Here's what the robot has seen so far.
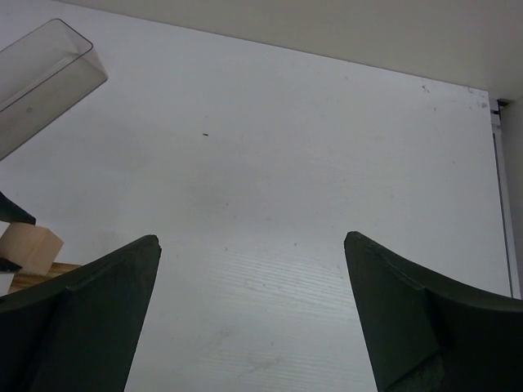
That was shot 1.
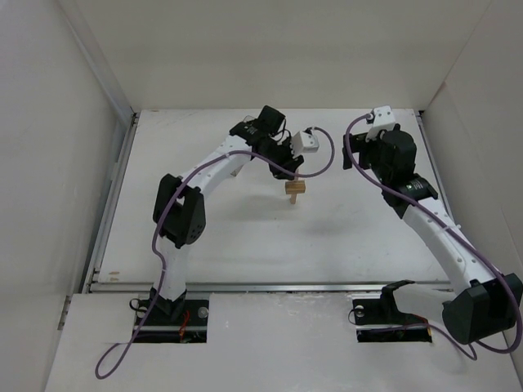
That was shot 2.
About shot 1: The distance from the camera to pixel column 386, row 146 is 48 cm.
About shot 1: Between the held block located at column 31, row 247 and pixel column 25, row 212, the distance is 3 cm.
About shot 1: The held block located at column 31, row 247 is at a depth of 24 cm.
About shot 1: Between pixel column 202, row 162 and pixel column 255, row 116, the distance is 11 cm.
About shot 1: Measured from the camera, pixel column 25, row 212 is 25 cm away.
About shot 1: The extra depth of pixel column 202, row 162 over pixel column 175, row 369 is 9 cm.
